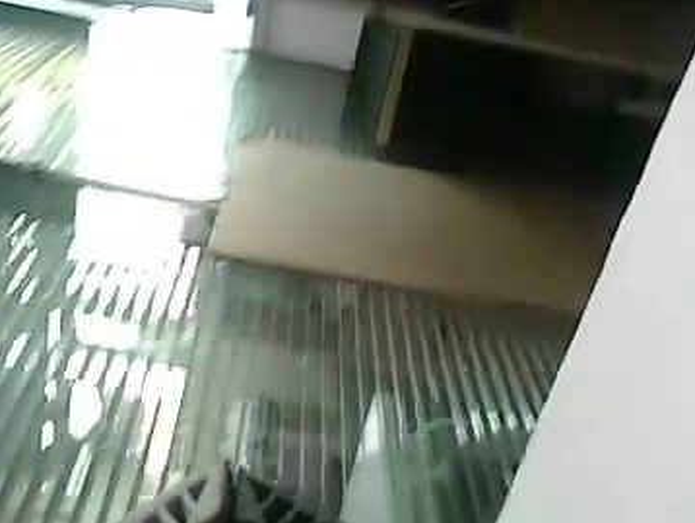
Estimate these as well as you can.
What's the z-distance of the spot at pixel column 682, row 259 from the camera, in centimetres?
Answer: 48.2
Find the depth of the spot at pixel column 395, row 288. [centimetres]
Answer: 111.7
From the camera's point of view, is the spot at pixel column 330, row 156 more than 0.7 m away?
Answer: yes
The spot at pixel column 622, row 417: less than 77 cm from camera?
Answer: yes
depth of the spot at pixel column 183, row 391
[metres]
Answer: 0.894
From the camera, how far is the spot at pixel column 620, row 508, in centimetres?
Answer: 51.9
